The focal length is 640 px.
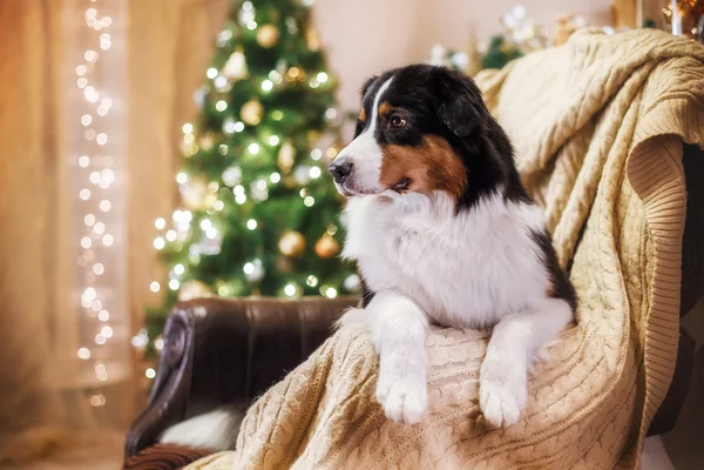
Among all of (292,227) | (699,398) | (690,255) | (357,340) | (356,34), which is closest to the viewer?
(357,340)

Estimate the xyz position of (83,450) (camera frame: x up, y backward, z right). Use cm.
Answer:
(-103, -305, -128)

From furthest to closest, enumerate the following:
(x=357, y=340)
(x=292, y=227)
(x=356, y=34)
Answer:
1. (x=356, y=34)
2. (x=292, y=227)
3. (x=357, y=340)

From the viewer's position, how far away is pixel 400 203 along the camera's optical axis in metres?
1.44

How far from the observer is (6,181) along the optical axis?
3.09 m

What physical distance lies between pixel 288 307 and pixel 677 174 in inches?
41.6

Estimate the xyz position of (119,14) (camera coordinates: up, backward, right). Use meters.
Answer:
(1.17, -3.37, -1.23)

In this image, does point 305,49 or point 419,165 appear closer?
point 419,165

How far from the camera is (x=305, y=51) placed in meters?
3.15

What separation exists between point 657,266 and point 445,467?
66cm

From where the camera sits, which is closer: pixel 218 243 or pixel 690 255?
pixel 690 255

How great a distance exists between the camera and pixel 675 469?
1.72 meters

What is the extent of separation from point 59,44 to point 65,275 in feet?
3.78

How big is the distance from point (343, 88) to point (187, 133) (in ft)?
3.32

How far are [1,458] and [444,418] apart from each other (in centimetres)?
251

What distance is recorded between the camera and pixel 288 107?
123 inches

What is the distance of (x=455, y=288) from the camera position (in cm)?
134

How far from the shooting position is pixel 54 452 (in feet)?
9.80

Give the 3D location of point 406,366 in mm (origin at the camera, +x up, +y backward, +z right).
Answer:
(-220, -1067, 92)

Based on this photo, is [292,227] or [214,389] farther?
[292,227]

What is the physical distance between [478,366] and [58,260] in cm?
264

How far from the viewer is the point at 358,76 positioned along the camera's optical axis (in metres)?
3.90

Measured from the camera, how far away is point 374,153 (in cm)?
137
